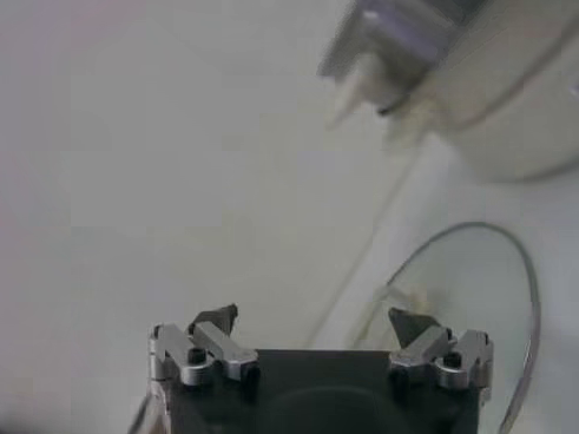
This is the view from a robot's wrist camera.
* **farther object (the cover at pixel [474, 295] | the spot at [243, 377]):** cover at pixel [474, 295]
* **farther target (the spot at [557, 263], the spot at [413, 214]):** spot at [413, 214]
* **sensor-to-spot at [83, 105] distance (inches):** 27
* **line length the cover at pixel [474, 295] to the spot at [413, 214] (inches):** 9
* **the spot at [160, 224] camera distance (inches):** 27
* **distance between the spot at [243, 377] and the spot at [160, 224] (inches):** 23
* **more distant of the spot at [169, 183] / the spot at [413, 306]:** spot at [169, 183]
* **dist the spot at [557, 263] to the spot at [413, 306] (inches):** 7
